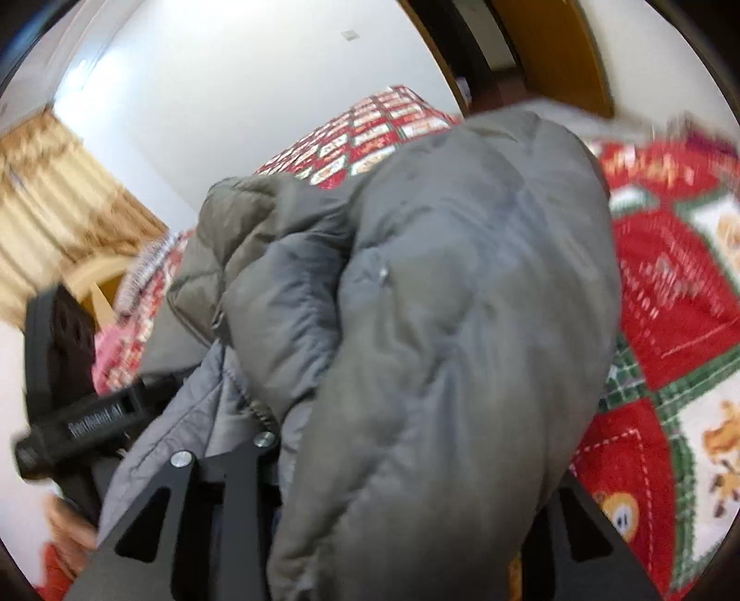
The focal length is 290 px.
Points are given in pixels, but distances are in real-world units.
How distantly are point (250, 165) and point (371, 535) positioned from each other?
92.28 inches

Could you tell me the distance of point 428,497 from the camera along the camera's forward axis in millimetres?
47

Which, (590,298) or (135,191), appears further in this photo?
(135,191)

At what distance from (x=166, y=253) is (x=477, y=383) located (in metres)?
1.645

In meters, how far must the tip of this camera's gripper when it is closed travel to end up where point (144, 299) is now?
1.450

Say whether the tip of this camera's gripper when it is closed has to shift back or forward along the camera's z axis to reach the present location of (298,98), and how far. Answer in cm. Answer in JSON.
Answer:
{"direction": "forward", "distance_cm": 136.5}

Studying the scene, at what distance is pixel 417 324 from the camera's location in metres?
0.067

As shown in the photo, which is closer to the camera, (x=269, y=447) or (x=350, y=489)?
(x=350, y=489)

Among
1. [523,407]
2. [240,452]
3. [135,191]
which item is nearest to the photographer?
[523,407]

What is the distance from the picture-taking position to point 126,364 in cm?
71.4

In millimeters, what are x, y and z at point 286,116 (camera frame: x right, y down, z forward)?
(-542, -1410, 1594)

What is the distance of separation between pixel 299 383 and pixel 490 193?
8.7 cm

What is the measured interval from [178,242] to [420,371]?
1677 millimetres

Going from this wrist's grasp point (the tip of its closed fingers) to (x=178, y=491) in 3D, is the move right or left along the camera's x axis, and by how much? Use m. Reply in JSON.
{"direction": "left", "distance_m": 0.051}

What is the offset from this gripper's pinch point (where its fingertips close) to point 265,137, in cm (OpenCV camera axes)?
(-71.2, -134.7, 156.8)

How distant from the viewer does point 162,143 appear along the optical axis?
1544 millimetres

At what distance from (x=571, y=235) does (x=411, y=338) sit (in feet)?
0.191

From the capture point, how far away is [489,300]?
6.3cm

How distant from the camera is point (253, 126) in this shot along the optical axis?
5.314 ft

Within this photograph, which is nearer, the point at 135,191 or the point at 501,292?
the point at 501,292

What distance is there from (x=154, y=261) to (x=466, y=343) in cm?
162.9

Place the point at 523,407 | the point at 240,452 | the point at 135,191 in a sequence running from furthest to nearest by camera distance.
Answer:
the point at 135,191 > the point at 240,452 > the point at 523,407

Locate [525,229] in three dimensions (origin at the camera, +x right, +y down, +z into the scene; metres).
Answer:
(0.047, -0.025, 0.070)

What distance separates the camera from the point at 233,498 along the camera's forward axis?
0.187ft

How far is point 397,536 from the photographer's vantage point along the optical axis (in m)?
0.045

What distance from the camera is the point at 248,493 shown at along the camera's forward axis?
0.059 m

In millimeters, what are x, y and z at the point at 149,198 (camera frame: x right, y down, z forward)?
(-1592, -883, 1542)
